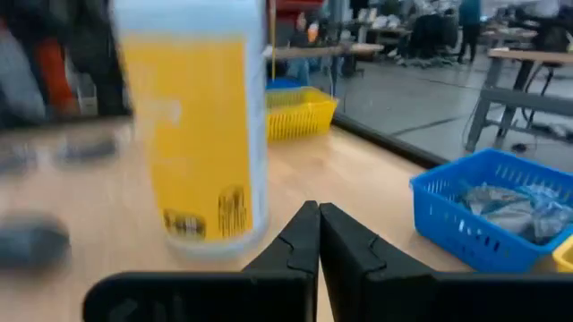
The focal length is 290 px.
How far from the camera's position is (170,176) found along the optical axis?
228mm

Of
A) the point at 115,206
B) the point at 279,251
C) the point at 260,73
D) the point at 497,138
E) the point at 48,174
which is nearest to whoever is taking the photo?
the point at 279,251

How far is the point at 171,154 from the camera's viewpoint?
21.8 cm

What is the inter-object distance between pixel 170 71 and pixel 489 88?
2725 millimetres

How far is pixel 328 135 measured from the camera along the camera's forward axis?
553 millimetres

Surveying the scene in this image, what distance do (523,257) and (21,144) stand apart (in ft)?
2.302

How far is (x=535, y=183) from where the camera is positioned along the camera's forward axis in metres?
0.310

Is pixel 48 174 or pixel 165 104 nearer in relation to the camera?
pixel 165 104

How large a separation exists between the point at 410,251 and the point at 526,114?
2819 mm

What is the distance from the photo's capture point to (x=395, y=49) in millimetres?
4969

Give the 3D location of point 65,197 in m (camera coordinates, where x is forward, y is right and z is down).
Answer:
(0.360, -0.278, 0.043)

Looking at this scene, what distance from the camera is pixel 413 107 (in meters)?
3.413

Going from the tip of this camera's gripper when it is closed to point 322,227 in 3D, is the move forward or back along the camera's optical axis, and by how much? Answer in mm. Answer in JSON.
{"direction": "back", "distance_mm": 24}

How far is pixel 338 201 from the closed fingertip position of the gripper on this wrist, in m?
0.253

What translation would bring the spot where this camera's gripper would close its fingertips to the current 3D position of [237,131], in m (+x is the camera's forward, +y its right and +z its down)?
(0.113, -0.049, -0.043)

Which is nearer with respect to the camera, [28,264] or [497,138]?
[28,264]

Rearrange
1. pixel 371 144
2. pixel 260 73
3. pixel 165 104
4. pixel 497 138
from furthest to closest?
1. pixel 497 138
2. pixel 371 144
3. pixel 260 73
4. pixel 165 104

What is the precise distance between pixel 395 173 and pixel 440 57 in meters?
5.506

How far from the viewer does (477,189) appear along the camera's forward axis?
30.7cm

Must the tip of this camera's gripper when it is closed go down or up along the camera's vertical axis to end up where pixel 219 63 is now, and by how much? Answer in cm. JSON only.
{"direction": "up", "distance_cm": 8.6}

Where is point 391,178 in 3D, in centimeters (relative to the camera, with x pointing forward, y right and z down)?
(40.7, 14.5, 2.2)

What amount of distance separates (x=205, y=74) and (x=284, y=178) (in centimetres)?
23.1

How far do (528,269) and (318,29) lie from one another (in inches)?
123.94

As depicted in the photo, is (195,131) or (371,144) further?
(371,144)

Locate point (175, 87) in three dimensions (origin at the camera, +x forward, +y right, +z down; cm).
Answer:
(19.5, -7.5, -5.1)

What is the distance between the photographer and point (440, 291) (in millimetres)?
35

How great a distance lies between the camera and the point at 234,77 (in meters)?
0.204
